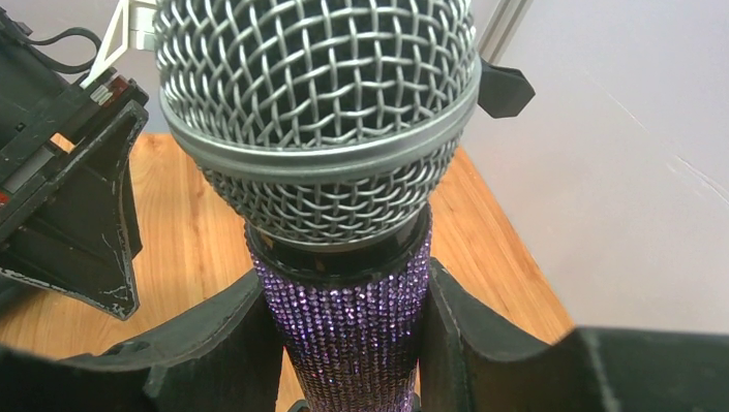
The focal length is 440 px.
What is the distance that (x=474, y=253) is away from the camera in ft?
2.028

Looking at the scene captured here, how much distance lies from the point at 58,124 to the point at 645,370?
255 mm

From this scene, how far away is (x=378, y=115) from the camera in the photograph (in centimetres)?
6.1

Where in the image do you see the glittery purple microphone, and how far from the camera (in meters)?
(316, 113), 0.059 meters

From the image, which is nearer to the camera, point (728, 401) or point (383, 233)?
point (728, 401)

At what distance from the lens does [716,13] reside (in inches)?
16.84

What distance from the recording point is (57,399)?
1.70 inches

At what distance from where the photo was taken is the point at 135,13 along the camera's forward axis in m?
0.224

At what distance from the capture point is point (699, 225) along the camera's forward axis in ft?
1.457

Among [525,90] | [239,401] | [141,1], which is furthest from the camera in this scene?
[525,90]

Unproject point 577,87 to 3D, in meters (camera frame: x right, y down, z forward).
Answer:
(0.275, -0.153, 0.571)

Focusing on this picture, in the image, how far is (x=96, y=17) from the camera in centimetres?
50.1

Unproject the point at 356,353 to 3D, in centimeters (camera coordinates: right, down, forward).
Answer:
(-0.2, 3.5, 10.5)

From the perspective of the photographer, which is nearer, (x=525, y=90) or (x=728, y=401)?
(x=728, y=401)

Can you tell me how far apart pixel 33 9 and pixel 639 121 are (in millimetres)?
678

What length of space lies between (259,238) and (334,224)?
23 millimetres

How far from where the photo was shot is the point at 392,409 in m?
0.132

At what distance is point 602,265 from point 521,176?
0.588ft
